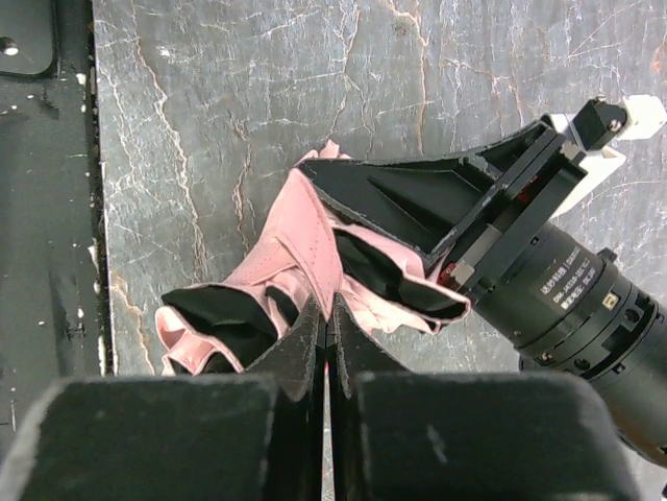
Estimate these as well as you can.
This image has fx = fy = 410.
Give the depth of the surface at (512, 188) relative to the camera. Use inches. -> 6.9 inches.
The surface at (142, 224) is how far from the camera in inches? -> 7.9 inches.
Which one is deeper in the image, the surface at (494, 260) or the surface at (563, 103)? -> The surface at (563, 103).
How much depth separates the surface at (325, 323) from the surface at (87, 28) in inches? -> 2.4 inches.
How far does the camera sit from the surface at (565, 356) in inches? -> 6.9 inches.
